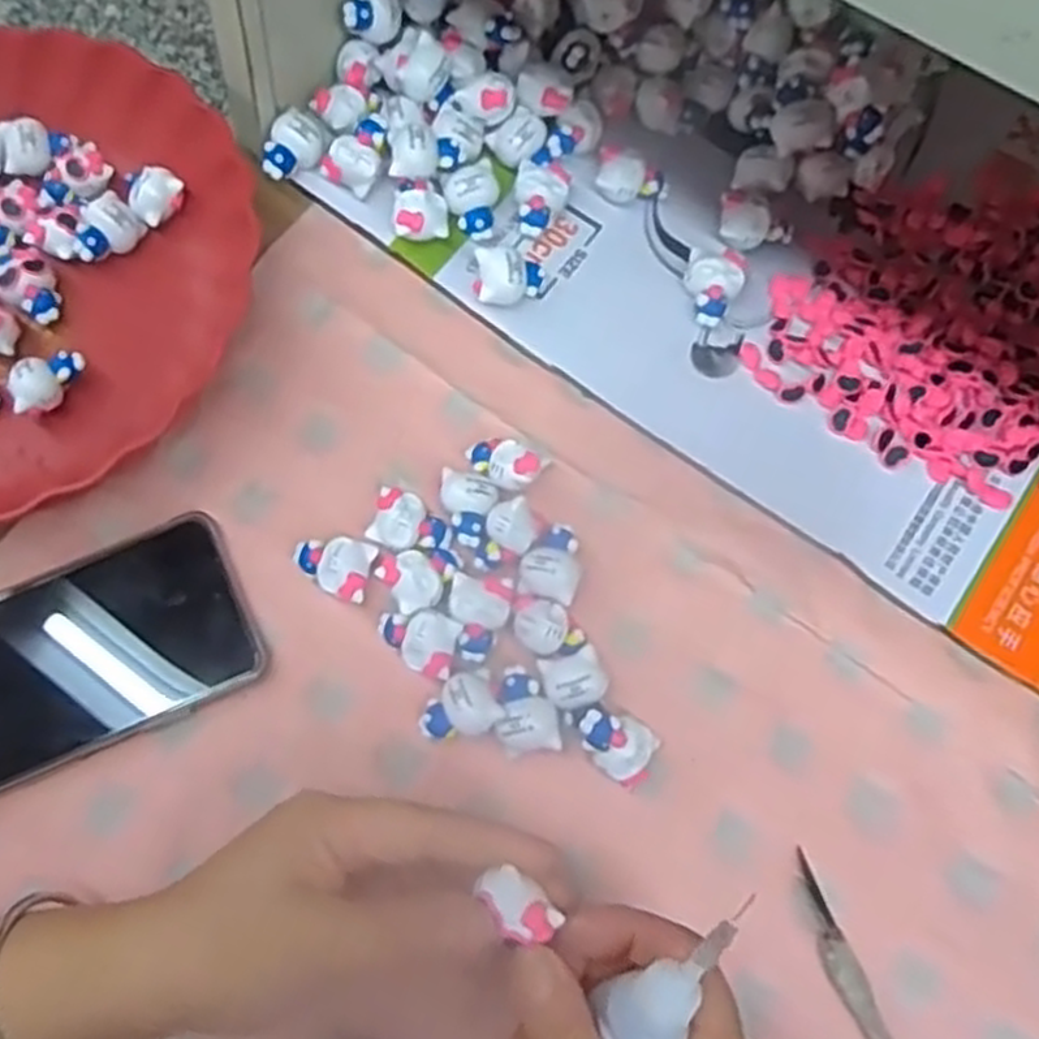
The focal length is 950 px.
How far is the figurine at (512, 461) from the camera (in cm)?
41.2
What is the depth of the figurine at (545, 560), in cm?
40.3
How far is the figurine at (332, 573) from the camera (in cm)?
40.4
